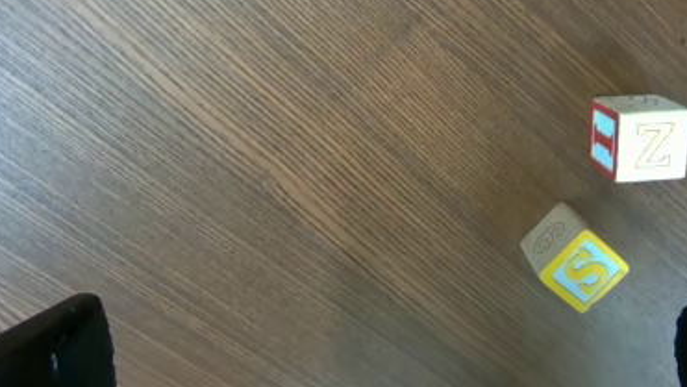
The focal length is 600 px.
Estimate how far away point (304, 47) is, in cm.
25.3
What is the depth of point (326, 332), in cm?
28.6
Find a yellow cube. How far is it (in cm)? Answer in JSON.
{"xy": [578, 267], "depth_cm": 25.3}
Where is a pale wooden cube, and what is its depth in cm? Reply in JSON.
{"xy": [639, 137], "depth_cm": 24.2}
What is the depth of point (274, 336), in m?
0.284
